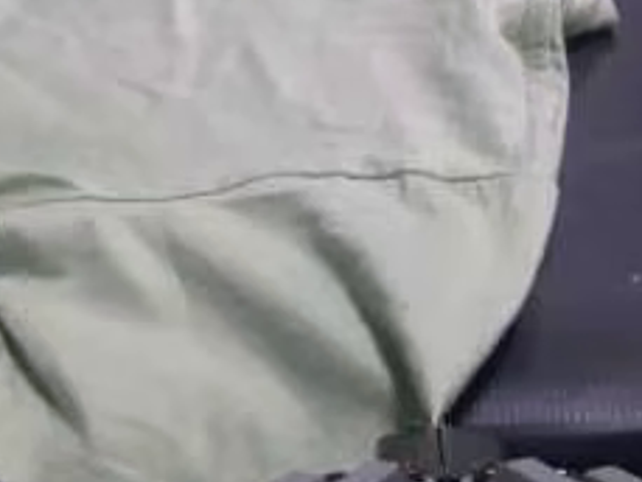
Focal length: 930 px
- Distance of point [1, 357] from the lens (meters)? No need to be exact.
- 0.28 m
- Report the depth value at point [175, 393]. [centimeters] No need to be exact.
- 27 cm
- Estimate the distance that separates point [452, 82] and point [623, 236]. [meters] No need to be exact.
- 0.10 m
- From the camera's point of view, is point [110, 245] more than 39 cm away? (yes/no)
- no
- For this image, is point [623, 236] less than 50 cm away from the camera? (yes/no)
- yes
